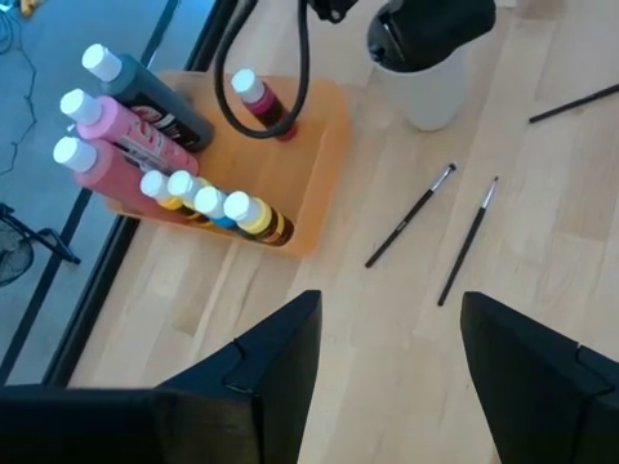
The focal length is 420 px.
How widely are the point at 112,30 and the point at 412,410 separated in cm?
243.4

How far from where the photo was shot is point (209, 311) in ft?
1.601

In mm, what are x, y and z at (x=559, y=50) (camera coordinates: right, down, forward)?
(261, -190, 411)

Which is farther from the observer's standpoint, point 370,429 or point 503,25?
point 503,25

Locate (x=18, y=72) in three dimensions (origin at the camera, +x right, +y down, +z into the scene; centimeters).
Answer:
(-155.1, -85.5, 240.3)

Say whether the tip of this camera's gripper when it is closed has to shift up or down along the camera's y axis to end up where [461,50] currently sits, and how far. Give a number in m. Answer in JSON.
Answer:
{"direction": "up", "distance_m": 0.173}

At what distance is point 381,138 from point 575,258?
23.3 cm

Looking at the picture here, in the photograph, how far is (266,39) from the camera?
57.4cm

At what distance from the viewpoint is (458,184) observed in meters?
0.415

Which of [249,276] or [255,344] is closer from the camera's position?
[255,344]

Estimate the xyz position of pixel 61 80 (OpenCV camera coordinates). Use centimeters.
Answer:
(-124.9, -76.8, 224.5)

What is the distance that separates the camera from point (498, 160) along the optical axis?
0.405 m

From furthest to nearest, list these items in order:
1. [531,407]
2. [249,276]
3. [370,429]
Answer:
[249,276] > [370,429] > [531,407]

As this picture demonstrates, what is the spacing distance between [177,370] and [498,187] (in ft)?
1.310

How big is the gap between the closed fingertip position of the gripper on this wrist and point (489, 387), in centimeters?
3.1

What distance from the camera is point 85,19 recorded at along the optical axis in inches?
91.24

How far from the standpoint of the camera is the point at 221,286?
1.612ft

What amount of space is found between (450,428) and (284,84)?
0.382 meters

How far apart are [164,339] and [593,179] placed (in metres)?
0.486

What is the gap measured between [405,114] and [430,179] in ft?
0.237

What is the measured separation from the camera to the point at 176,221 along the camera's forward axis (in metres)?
0.476

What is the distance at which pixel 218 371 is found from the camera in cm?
6.5

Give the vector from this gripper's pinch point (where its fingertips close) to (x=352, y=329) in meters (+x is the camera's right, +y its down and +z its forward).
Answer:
(0.023, 0.078, 0.309)

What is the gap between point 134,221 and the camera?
1.853 feet

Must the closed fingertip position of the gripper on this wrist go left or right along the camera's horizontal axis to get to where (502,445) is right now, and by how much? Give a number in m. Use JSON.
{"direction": "right", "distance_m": 0.017}

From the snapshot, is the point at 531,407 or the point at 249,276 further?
the point at 249,276

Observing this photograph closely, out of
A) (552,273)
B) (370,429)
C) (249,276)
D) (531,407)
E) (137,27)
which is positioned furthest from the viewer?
(137,27)
